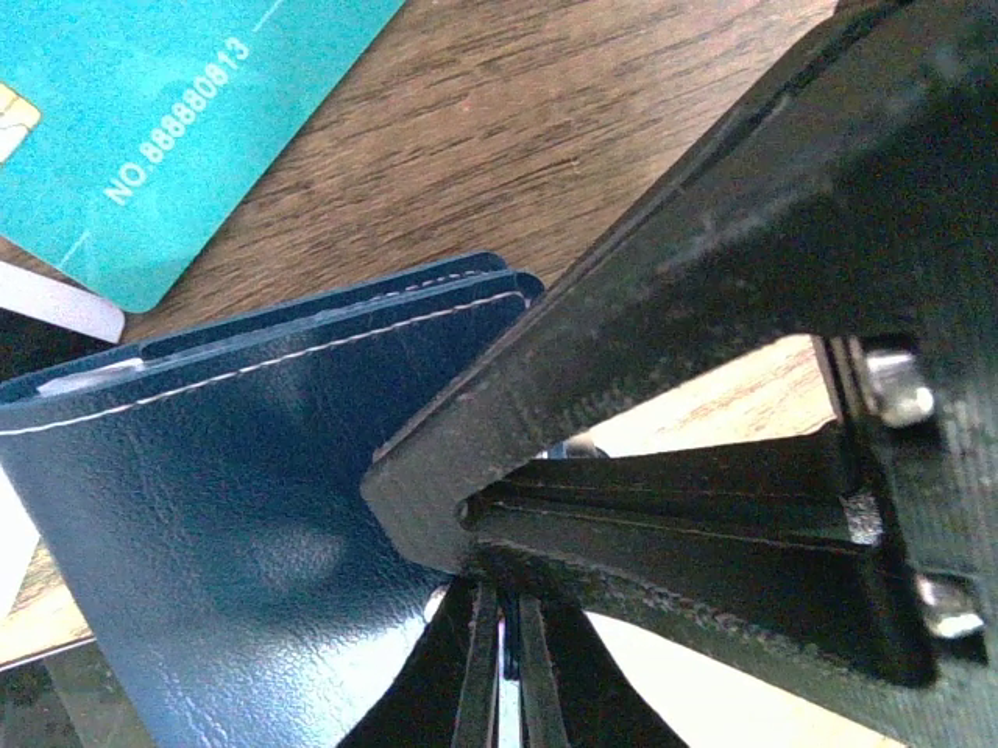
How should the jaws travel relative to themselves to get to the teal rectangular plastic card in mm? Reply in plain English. Go 47 millimetres to the left, 70 millimetres up and 15 millimetres forward.
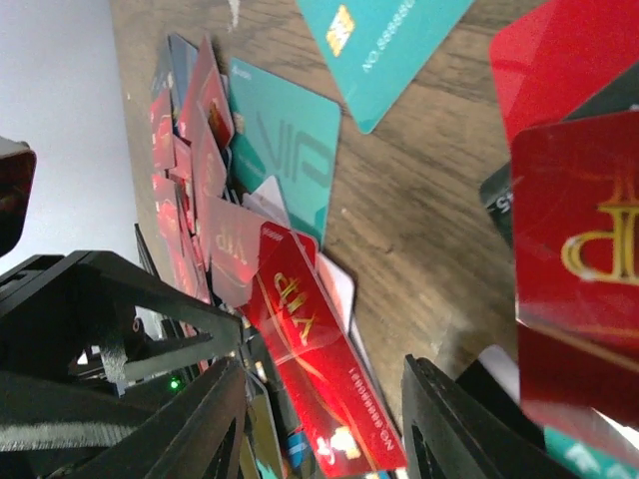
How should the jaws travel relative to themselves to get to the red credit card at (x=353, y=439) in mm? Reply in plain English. Go 11 millimetres to the right, 49 millimetres down and 22 millimetres forward.
